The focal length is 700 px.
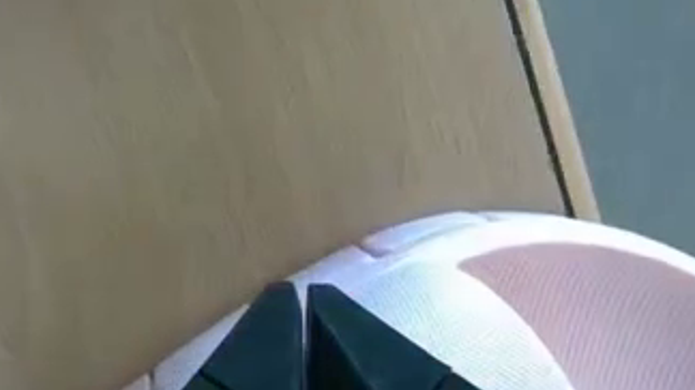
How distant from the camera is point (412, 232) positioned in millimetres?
140

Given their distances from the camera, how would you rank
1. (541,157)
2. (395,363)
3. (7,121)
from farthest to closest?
(541,157) → (7,121) → (395,363)

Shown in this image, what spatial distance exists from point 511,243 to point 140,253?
0.070 m

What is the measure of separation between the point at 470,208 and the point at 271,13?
0.191 feet

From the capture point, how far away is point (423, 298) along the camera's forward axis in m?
0.124

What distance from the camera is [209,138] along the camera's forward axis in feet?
0.430

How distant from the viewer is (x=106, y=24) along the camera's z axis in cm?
12.3

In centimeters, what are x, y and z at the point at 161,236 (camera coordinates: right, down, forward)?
(-3.6, 0.8, 13.1)

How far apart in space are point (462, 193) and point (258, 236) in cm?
4.4

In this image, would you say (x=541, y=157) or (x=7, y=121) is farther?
(x=541, y=157)

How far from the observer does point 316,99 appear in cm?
13.7

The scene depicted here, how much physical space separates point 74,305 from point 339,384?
6.7 cm

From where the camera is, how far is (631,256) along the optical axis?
0.148 m

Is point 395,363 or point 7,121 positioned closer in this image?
point 395,363

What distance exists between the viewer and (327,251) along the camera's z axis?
14.2cm

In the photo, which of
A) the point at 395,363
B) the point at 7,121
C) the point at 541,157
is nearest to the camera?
the point at 395,363

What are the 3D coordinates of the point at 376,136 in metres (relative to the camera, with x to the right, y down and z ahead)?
(0.005, -0.012, 0.142)

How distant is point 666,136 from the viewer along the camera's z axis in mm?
1227

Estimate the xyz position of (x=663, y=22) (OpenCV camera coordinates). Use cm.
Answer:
(50.8, -28.0, 120.4)

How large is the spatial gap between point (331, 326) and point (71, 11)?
0.076 m

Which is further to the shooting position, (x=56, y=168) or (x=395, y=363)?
(x=56, y=168)

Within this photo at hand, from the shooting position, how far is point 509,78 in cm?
15.1

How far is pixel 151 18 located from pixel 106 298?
5.4cm
